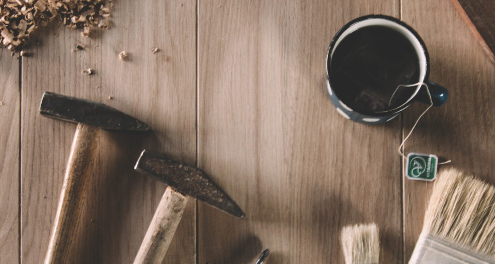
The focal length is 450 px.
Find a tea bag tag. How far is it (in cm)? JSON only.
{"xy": [421, 167], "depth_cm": 45.6}
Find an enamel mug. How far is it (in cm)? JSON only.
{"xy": [416, 89], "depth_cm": 40.6}
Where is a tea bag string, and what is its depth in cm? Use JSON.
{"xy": [418, 119], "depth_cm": 45.9}
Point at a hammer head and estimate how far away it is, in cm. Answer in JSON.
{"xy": [88, 113], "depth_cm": 43.0}
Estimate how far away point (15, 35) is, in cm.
46.0
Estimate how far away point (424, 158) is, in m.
0.456
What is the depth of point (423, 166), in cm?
45.6
